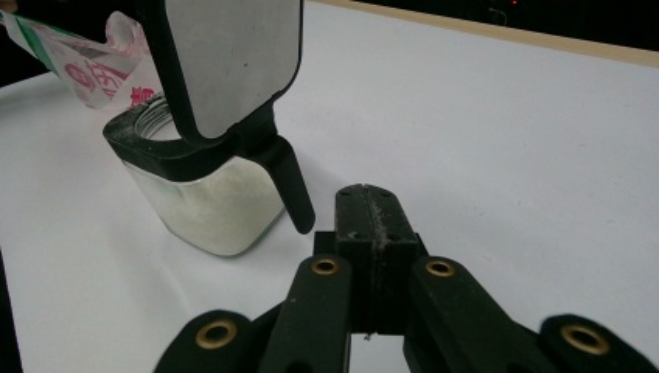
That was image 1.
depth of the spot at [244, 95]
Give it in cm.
13.5 centimetres.
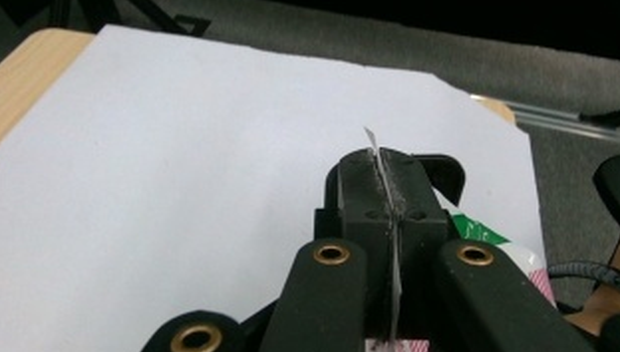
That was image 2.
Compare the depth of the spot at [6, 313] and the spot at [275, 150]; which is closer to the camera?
the spot at [6, 313]
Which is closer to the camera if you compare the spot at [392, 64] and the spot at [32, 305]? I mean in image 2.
The spot at [32, 305] is nearer.
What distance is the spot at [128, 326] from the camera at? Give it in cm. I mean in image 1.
Close to 18.0 centimetres.
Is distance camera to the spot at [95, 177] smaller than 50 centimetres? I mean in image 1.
yes
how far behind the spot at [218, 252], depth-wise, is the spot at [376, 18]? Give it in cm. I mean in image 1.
The gap is 25.0 centimetres.
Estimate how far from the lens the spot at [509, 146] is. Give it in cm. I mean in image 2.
Somewhere near 42.6 centimetres.
